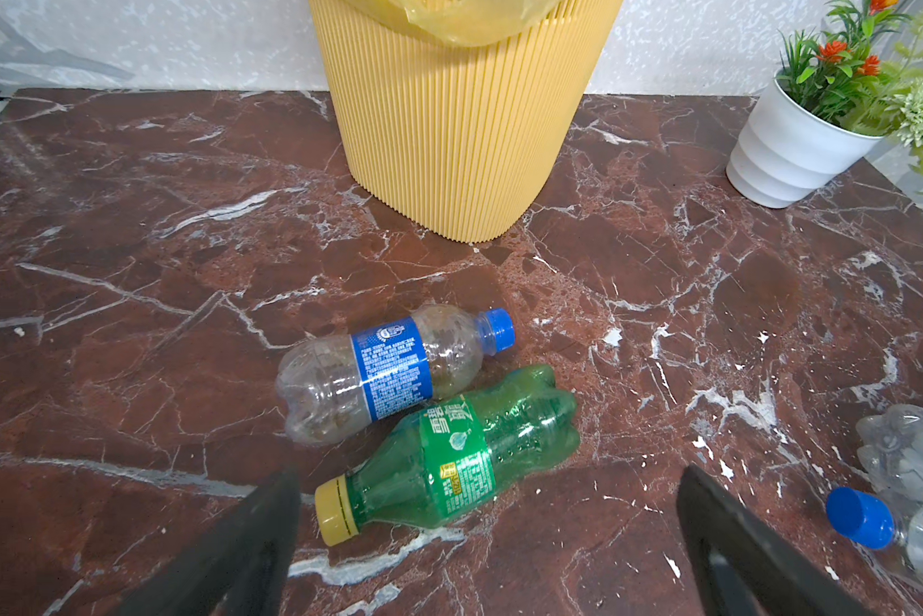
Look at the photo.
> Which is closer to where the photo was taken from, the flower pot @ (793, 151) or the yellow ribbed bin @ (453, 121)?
The yellow ribbed bin
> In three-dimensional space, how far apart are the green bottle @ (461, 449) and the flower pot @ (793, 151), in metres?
0.46m
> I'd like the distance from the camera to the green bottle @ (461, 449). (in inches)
8in
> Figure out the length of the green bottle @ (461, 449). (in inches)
6in
